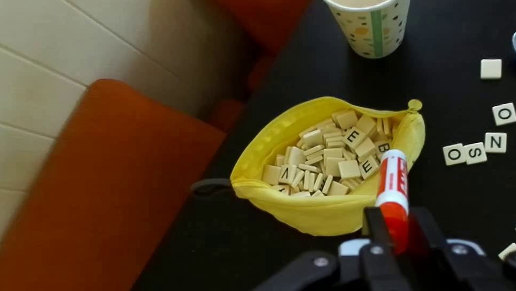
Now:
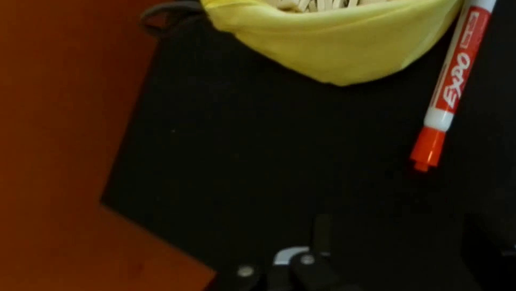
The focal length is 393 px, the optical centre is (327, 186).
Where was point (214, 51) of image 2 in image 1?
[231, 200]
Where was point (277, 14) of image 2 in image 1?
[277, 194]
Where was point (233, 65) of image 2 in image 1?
[243, 211]
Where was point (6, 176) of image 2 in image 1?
[48, 267]
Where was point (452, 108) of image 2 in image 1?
hidden
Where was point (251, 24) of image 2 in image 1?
[259, 198]
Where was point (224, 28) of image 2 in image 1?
[242, 197]
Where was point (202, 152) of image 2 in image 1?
[211, 269]
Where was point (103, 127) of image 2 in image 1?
[131, 232]
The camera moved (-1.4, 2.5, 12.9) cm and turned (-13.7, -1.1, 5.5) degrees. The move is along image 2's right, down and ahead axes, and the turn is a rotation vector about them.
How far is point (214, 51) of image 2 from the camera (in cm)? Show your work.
In image 1: (231, 200)
Lens distortion: small
Corrected for the turn = (231, 200) rotated by (13.7, 1.1, -5.5) degrees = (235, 114)
Disparity in y = 114 - 51 = 63 px
Pixels from centre = 114 - 186 = -72 px
Depth = (focal length * move down - pixels from centre * move ahead) / disparity = (393 * 2.5 - (-72) * 12.9) / 63 = (982.5 - (-928.8)) / 63 = 1911.3 / 63 = 30.3 cm
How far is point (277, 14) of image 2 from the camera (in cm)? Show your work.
In image 1: (277, 194)
Lens distortion: small
Corrected for the turn = (277, 194) rotated by (13.7, 1.1, -5.5) degrees = (280, 103)
Disparity in y = 103 - 14 = 89 px
Pixels from centre = 103 - 186 = -83 px
Depth = (focal length * move down - pixels from centre * move ahead) / disparity = (393 * 2.5 - (-83) * 12.9) / 89 = (982.5 - (-1070.7)) / 89 = 2053.2 / 89 = 23.1 cm
